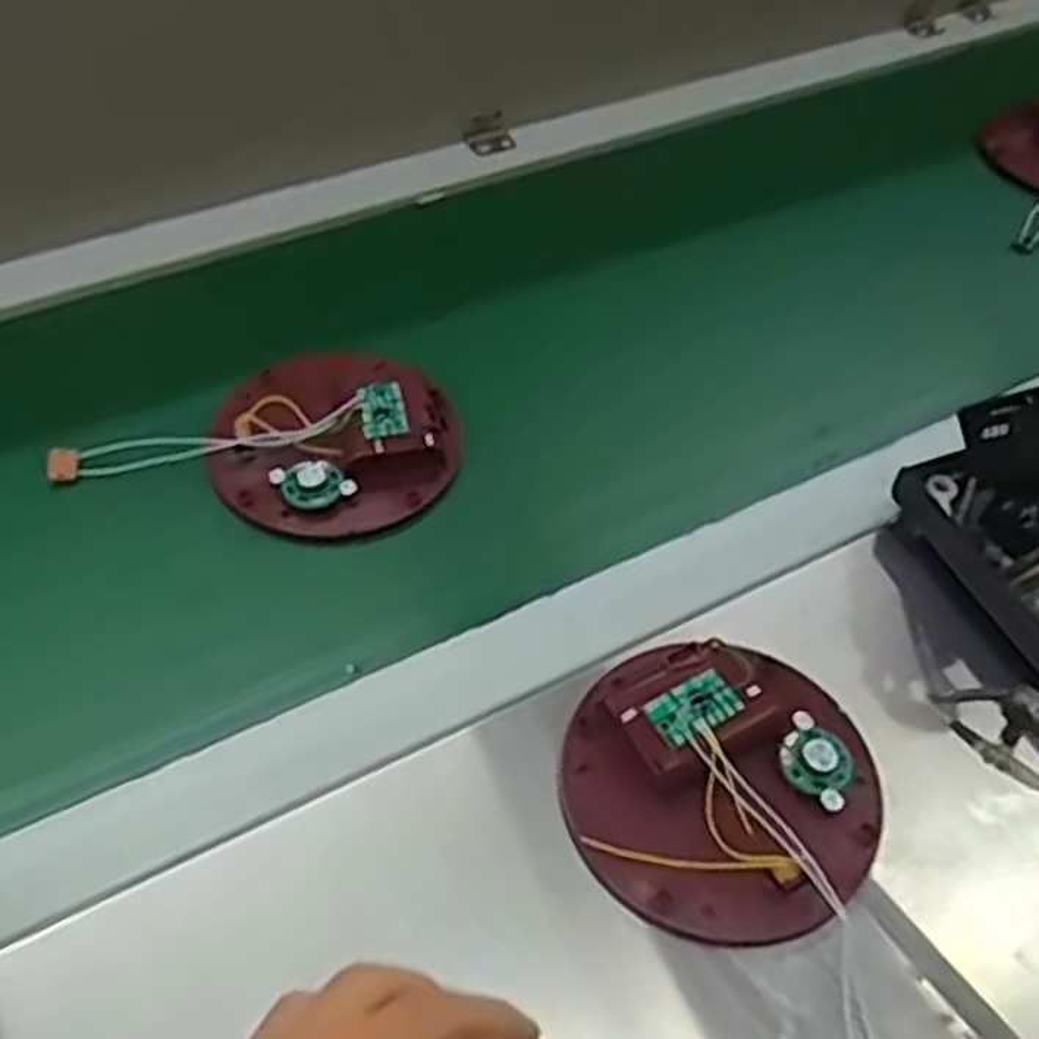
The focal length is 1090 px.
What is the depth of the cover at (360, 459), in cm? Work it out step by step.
Edge pixels: (206, 459), (462, 459)
True size ≈ 12.5 cm
Apparent size = 462 − 206 = 256 px
Depth = focal length × true size ÷ apparent size = 1090 × 12.5 ÷ 256 = 53.2 cm
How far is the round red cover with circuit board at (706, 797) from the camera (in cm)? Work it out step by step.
Edge pixels: (559, 795), (883, 795)
True size ≈ 12.3 cm
Apparent size = 883 − 559 = 324 px
Depth = focal length × true size ÷ apparent size = 1090 × 12.3 ÷ 324 = 41.4 cm
